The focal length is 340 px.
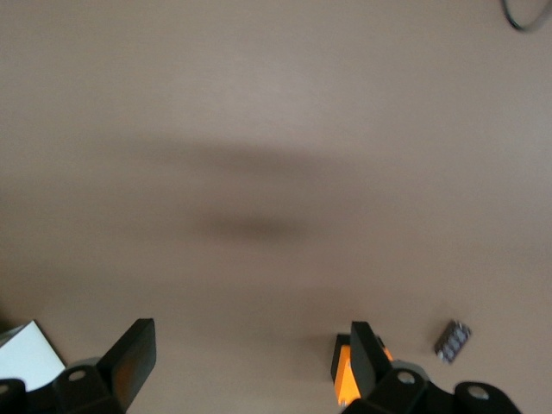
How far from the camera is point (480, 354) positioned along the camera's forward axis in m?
0.55

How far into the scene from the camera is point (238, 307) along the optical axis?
50.8 centimetres

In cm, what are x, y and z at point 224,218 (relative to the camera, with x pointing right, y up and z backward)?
(-7.5, -1.5, -47.1)

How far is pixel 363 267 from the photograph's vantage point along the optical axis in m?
0.50

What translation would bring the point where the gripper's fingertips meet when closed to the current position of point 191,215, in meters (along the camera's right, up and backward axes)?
(-0.110, 0.050, -0.304)

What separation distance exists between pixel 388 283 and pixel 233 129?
0.32m

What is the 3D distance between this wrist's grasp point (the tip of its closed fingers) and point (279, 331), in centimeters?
38.2

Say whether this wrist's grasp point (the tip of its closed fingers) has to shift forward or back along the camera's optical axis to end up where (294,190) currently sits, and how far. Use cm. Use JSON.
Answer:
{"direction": "forward", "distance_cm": 30.0}

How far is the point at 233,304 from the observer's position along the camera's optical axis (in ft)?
1.66

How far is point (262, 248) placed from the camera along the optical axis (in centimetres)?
48.5

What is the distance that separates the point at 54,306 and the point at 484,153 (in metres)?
0.66

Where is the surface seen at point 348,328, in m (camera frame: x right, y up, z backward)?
(0.110, -0.189, -0.526)

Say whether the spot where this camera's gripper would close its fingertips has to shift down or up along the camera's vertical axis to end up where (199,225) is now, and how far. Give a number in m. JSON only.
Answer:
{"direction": "up", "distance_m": 0.035}

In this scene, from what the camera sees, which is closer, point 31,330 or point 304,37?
point 304,37

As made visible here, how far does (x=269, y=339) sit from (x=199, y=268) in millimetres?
160

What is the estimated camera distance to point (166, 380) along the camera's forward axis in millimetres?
537

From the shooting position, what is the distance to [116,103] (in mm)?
425

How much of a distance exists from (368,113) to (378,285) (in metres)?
0.26

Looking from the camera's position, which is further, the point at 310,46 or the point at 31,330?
the point at 31,330

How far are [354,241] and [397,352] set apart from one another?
8.35 inches

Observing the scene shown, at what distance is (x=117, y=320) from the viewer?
0.51m

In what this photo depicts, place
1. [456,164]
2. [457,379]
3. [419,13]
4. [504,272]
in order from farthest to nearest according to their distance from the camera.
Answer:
[457,379] > [504,272] > [456,164] > [419,13]

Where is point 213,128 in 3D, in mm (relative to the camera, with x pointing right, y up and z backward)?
(-85, 105, -438)

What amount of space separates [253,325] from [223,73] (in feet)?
1.20

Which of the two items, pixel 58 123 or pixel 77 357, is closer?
pixel 58 123

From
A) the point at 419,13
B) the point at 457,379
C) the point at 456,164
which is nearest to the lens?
the point at 419,13

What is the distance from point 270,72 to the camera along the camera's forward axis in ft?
1.39
